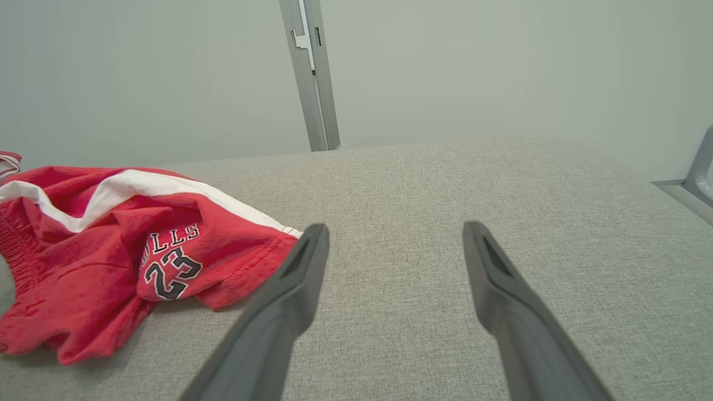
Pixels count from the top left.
Operator: Based on this photo, what's the distance between the point at (116, 230) and the garment at pixel (117, 248) (m)? Use a full sentence.
Robot: The point at (116, 230) and the garment at pixel (117, 248) sit about 0.015 metres from each other.
Operator: How much depth separates the point at (340, 9) from the point at (191, 120) (m)? Use a full sentence.
Robot: In this image, the point at (191, 120) is behind the point at (340, 9) by roughly 0.112 metres.
Operator: how far away is the garment at pixel (117, 248) from the camera in this shot
In m, please. Use a full sentence.
Robot: The range from the camera to the garment at pixel (117, 248) is 0.238 metres.
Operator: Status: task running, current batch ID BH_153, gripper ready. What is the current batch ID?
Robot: The batch ID is BH_153.
Operator: How much distance separates the camera from the point at (116, 230) (m)? Use a full sentence.
Robot: As far as I can tell, the point at (116, 230) is 0.245 metres from the camera.
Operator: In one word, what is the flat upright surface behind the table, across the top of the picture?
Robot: Wall
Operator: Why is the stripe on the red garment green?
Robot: It isn't green; the stripe is white.
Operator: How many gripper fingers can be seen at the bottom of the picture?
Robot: There are two gripper fingers.
